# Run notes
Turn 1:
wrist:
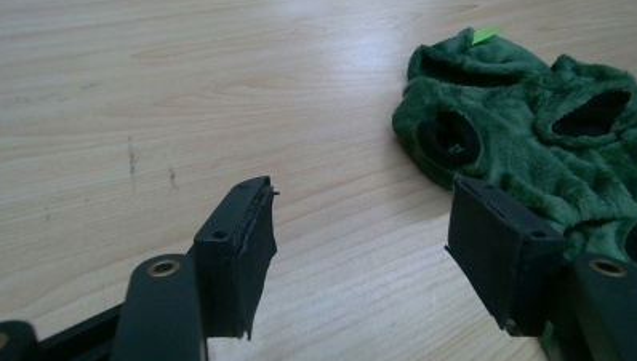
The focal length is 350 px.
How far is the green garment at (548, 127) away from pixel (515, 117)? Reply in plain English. Going straight from the green garment at (548, 127) to pixel (515, 117) covers 2.3 centimetres.
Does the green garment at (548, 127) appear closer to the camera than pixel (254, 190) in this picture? No
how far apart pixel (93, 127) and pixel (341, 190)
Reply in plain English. The straight-line distance between pixel (93, 127) and pixel (341, 190) is 16.0 centimetres.
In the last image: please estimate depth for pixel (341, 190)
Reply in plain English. In camera coordinates, pixel (341, 190) has a depth of 20.9 centimetres.
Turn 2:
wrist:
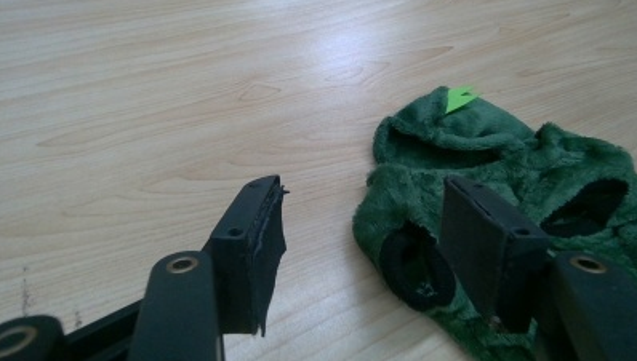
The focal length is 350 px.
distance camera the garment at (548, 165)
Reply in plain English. The picture puts the garment at (548, 165) at a depth of 20.8 centimetres.
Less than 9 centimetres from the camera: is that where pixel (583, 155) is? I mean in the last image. No
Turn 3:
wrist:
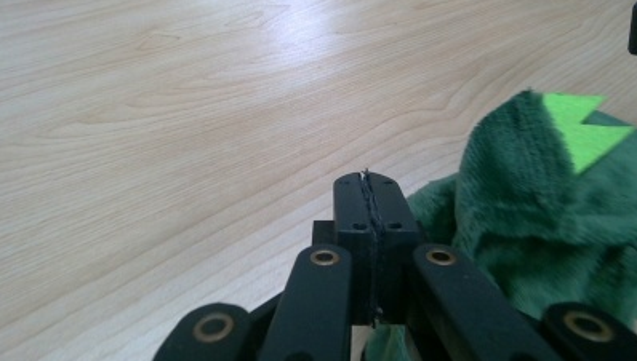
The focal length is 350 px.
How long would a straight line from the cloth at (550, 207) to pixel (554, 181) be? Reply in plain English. The straight-line distance between the cloth at (550, 207) and pixel (554, 181) is 1.0 centimetres.
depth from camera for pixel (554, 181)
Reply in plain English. Along the camera's viewing axis, pixel (554, 181) is 12.3 centimetres out.
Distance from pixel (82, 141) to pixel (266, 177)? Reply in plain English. The Euclidean distance from pixel (266, 177) to pixel (82, 141) measures 11.5 centimetres.
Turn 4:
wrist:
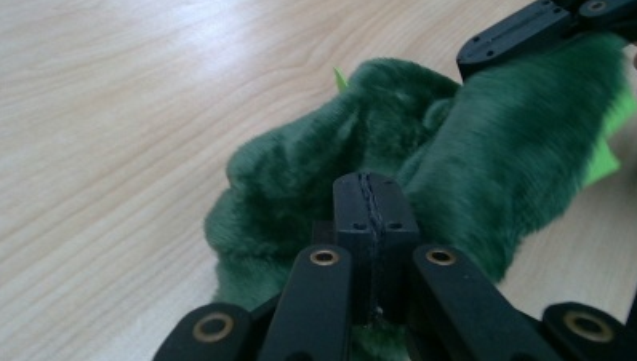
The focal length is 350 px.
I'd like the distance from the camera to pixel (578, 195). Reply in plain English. The camera sees pixel (578, 195) at a depth of 22.2 centimetres.
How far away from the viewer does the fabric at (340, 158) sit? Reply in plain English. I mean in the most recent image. The fabric at (340, 158) sits 14.5 centimetres from the camera.
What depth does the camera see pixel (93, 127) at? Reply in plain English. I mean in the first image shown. The distance between the lens and pixel (93, 127) is 22.0 centimetres.
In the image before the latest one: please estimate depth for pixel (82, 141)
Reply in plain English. In camera coordinates, pixel (82, 141) has a depth of 21.6 centimetres.
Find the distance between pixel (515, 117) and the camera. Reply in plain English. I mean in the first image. The depth of pixel (515, 117) is 23.6 centimetres.
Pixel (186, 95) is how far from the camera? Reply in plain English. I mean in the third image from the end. Pixel (186, 95) sits 25.0 centimetres from the camera.
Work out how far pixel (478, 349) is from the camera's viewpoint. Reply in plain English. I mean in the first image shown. Pixel (478, 349) sits 16.5 centimetres from the camera.
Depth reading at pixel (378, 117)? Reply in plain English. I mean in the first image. Seen from the camera, pixel (378, 117) lies at a depth of 24.7 centimetres.
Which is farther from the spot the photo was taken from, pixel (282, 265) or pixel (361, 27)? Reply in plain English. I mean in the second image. As for pixel (282, 265) and pixel (361, 27), the farther away is pixel (361, 27).
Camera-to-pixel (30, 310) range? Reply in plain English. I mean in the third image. The estimated depth of pixel (30, 310) from the camera is 16.5 centimetres.
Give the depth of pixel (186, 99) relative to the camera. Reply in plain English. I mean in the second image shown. The distance between the camera and pixel (186, 99) comes out to 24.8 centimetres.
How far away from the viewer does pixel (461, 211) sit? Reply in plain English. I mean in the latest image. By my estimate, pixel (461, 211) is 9.3 centimetres from the camera.
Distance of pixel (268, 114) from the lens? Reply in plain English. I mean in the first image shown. The z-distance from the camera to pixel (268, 114) is 23.9 centimetres.
